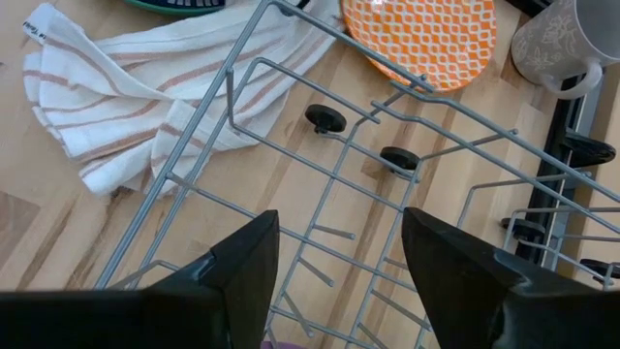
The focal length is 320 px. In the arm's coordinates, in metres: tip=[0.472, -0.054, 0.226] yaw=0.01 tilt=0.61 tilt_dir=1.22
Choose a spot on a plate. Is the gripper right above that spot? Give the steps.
Plate: at (433, 35)
Spot straight below the gripper: (267, 235)
Offset right in the picture ≈ 0.203 m
Offset up in the picture ≈ 0.254 m
Picture right, in the arm's axes = (cos(yaw), sin(yaw)) = (cos(0.01), sin(0.01)) = (1.000, 0.010)
Picture up, in the arm's axes = (-sin(yaw), cos(yaw)) = (-0.010, 1.000)
Move = offset right × picture right + offset up × picture up = 0.203 × (1.000, 0.010) + 0.254 × (-0.010, 1.000) = (0.200, 0.256) m
Target = tip + move = (0.472, -0.054) + (0.200, 0.256) = (0.672, 0.202) m
Distance to move = √(0.200² + 0.256²) = 0.325 m
Lined up (within 0.02 m)? 0.325 ≥ 0.02, so no
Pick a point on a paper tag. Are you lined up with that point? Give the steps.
Paper tag: at (35, 25)
Spot straight below the gripper: (267, 235)
Offset right in the picture ≈ -0.229 m
Offset up in the picture ≈ 0.194 m
Picture right, in the arm's axes = (cos(yaw), sin(yaw)) = (cos(0.01), sin(0.01)) = (1.000, 0.010)
Picture up, in the arm's axes = (-sin(yaw), cos(yaw)) = (-0.010, 1.000)
Move = offset right × picture right + offset up × picture up = -0.229 × (1.000, 0.010) + 0.194 × (-0.010, 1.000) = (-0.231, 0.192) m
Target = tip + move = (0.472, -0.054) + (-0.231, 0.192) = (0.241, 0.138) m
Distance to move = √((-0.231)² + 0.192²) = 0.300 m
Lined up (within 0.02 m)? 0.300 ≥ 0.02, so no
